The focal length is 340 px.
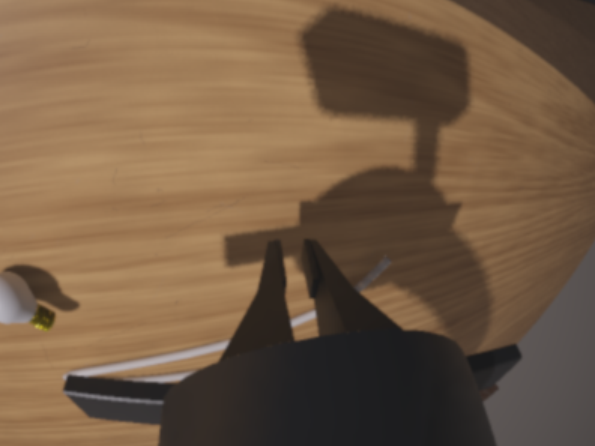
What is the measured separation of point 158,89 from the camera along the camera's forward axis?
0.352 feet

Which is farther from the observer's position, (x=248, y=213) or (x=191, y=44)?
(x=248, y=213)

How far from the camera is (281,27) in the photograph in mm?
114

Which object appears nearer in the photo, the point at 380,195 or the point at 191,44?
the point at 191,44

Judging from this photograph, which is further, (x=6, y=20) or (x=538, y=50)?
(x=538, y=50)

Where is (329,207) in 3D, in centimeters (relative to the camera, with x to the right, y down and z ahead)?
(1.7, -0.8, 18.1)

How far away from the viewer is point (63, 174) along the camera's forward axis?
0.350 feet

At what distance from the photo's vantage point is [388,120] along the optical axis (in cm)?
16.3

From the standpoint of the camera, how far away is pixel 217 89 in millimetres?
118

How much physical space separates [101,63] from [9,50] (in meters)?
0.035

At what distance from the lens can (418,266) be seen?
26.6 cm

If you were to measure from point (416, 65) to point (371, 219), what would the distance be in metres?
0.093

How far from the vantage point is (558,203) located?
0.371 m

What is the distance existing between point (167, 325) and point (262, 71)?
0.487 feet

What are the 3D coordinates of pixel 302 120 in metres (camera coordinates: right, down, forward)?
(0.003, -0.044, 0.142)

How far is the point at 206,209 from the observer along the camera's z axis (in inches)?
5.80

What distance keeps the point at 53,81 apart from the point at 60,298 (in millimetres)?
109
